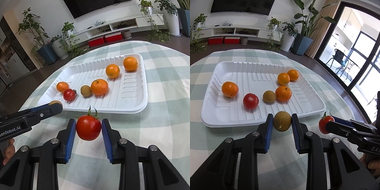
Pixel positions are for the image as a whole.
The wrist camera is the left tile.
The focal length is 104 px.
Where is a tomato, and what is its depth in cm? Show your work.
Position in the image: (88, 127)
Edge pixels: (80, 116), (99, 134)
Apparent size = √((99 − 80)² + (134 − 116)²) = 26 px
Real size ≈ 2.9 cm
Depth = focal length × real size ÷ apparent size = 104 × 2.9 ÷ 26 = 11.6 cm
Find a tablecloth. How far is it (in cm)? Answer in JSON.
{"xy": [172, 113], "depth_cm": 11.5}
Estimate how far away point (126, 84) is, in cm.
20.3
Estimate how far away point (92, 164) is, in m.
0.122
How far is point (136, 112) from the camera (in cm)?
12.3
